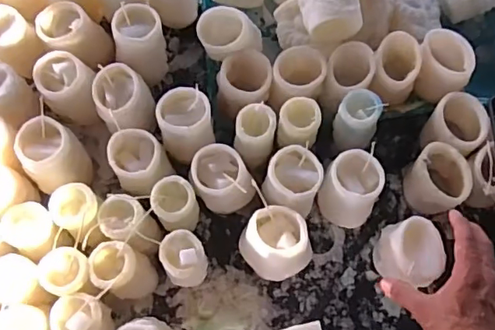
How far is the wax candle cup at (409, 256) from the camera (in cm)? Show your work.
Endpoints: (372, 253), (446, 254)
Real size ≈ 8.7 cm
Size in the image = √((446 - 372)² + (254 - 253)²) = 74 px
Focal length ≈ 510 px
Depth = focal length × real size / size in the image = 510 × 8.7 / 74 = 60.0 cm
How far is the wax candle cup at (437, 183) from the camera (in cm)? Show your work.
Endpoints: (437, 141), (437, 214)
Real size ≈ 9.3 cm
Size in the image = 214 - 141 = 73 px
Depth = focal length × real size / size in the image = 510 × 9.3 / 73 = 65.0 cm
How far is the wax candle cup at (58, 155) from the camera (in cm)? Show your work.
Endpoints: (36, 116), (90, 185)
Real size ≈ 10.9 cm
Size in the image = √((90 - 36)² + (185 - 116)²) = 88 px
Depth = focal length × real size / size in the image = 510 × 10.9 / 88 = 63.2 cm
